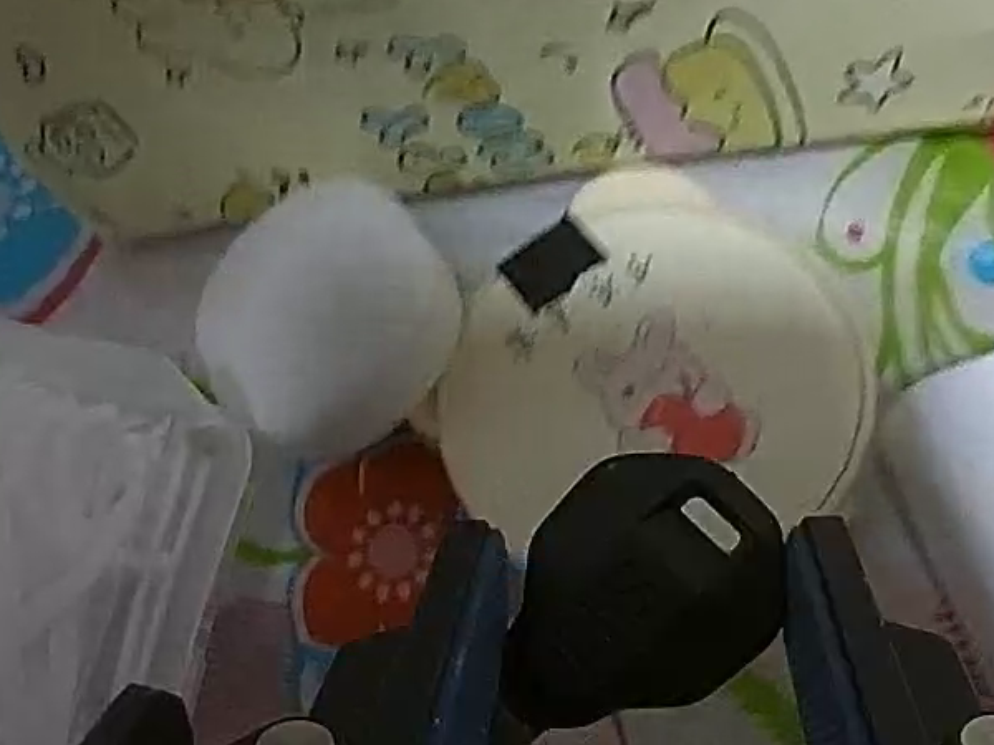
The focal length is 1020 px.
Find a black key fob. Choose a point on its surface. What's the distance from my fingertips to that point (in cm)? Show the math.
Where the fingertips would meet: pixel (653, 574), depth ≈ 12.9 cm
Black key fob: pixel (645, 593), depth ≈ 11.6 cm
Forward = object depth - fingertip depth = 11.6 - 12.9 = -1.3 cm
Right of the fingertips ≈ -0.1 cm
Down from the fingertips ≈ -0.1 cm
Total distance = sqrt(forward^2 + right^2 + down^2) = sqrt((-1.3)^2 + (-0.1)^2 + (-0.1)^2) = 1.3 cm
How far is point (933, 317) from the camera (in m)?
0.183
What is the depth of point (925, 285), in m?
0.187
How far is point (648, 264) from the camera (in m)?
0.182
